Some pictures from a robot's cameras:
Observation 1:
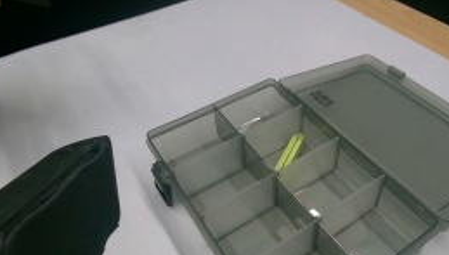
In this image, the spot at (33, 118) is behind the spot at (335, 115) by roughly 6.1 cm.
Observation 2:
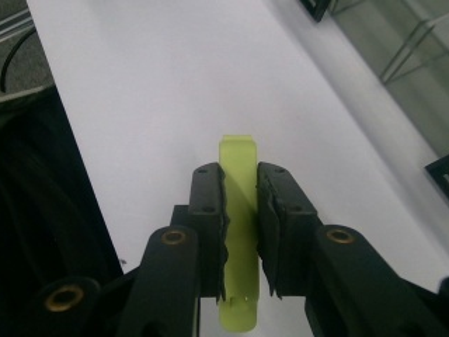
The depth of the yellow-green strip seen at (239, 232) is 8.8 cm.
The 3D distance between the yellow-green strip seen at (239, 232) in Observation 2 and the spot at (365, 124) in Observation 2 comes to 9.9 cm.
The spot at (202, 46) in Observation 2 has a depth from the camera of 17.1 cm.
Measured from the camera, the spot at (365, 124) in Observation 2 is 15.2 cm away.
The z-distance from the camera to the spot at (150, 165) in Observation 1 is 35.4 cm.
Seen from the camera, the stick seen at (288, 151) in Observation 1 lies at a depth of 33.2 cm.
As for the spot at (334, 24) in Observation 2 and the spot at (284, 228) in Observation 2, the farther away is the spot at (334, 24) in Observation 2.
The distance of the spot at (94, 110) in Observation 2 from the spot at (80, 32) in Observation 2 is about 5.5 cm.
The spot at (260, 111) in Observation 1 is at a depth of 37.4 cm.
